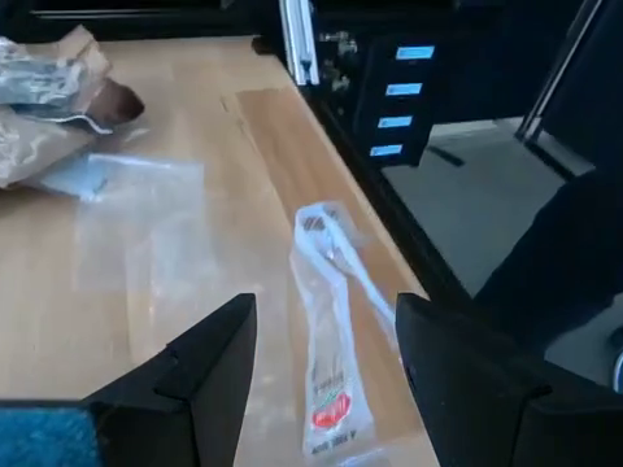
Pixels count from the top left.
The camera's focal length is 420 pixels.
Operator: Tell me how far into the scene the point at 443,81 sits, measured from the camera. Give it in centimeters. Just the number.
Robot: 51.5
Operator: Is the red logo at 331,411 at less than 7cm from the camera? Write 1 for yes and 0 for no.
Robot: 0
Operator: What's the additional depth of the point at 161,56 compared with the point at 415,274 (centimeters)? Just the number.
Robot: 14.1
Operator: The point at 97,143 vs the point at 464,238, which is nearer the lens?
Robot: point at 97,143
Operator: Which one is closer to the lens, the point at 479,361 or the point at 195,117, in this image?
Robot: point at 479,361
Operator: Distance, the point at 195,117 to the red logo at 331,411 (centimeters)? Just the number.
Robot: 23.0
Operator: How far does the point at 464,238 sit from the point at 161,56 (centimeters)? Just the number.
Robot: 123.8
